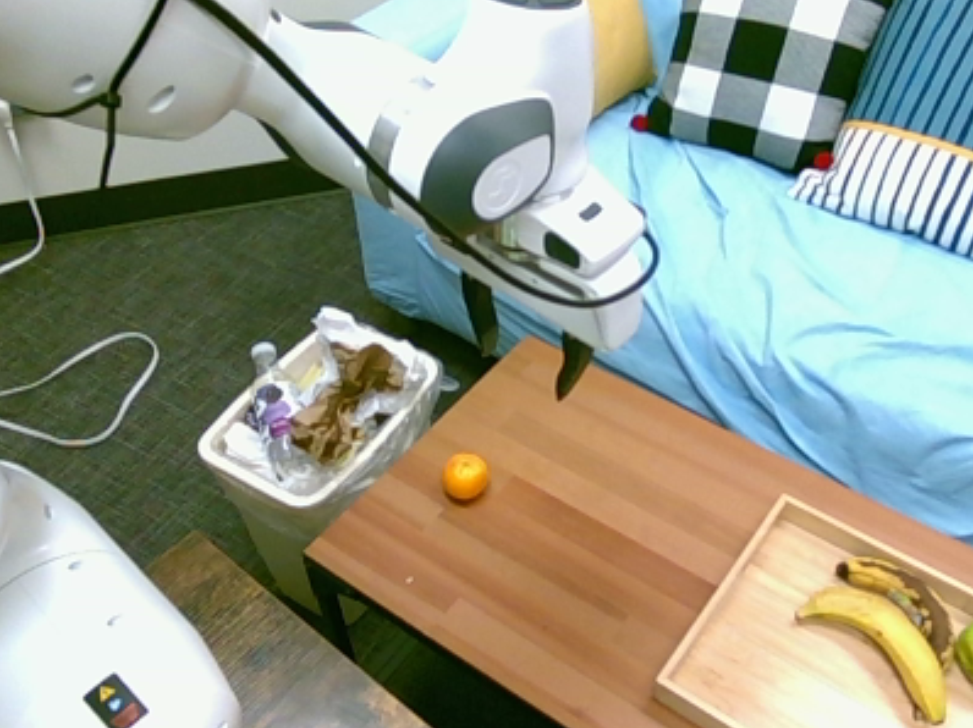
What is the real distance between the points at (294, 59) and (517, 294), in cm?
40.1
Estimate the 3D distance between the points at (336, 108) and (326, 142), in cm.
2.2
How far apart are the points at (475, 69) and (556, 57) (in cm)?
5.2
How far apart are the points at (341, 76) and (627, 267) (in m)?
0.24
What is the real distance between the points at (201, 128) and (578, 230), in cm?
35.5
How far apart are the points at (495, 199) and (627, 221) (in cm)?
15.2
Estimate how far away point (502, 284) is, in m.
0.80
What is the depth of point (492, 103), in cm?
59.6
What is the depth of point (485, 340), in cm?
88.8
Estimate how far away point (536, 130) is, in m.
0.61
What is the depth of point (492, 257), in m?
0.79
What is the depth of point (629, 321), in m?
0.75
